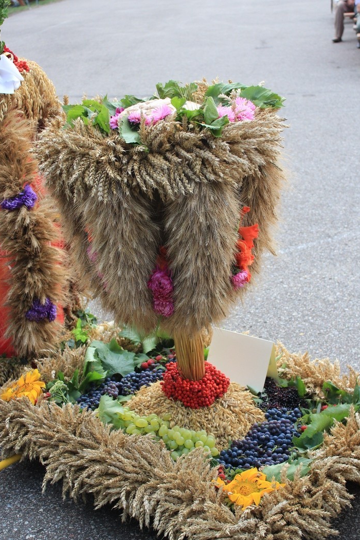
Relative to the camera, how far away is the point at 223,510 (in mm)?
1597

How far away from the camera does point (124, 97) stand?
194 cm

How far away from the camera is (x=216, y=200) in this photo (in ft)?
5.21

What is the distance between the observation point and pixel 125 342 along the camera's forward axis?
253 cm

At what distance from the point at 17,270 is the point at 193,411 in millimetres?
849

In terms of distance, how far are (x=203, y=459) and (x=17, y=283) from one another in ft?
3.22

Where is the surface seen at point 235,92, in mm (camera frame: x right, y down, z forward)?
(167, -534, 1805)

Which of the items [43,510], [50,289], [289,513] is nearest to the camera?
[289,513]

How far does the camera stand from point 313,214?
4.05m

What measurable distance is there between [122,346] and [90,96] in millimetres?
4558

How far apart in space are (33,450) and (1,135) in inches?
43.1

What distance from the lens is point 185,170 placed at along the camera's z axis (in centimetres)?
156

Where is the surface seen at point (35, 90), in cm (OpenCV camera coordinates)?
(-55, -69, 230)

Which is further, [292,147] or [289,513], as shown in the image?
[292,147]

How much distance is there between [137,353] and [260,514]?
1029 mm

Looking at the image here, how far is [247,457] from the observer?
73.0 inches

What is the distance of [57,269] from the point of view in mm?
2303

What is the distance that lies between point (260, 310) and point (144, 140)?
165cm

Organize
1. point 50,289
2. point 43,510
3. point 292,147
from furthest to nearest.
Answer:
point 292,147 → point 50,289 → point 43,510

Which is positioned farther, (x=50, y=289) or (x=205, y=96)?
(x=50, y=289)

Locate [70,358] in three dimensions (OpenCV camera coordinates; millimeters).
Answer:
(-419, 340, 2288)

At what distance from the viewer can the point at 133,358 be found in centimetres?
241
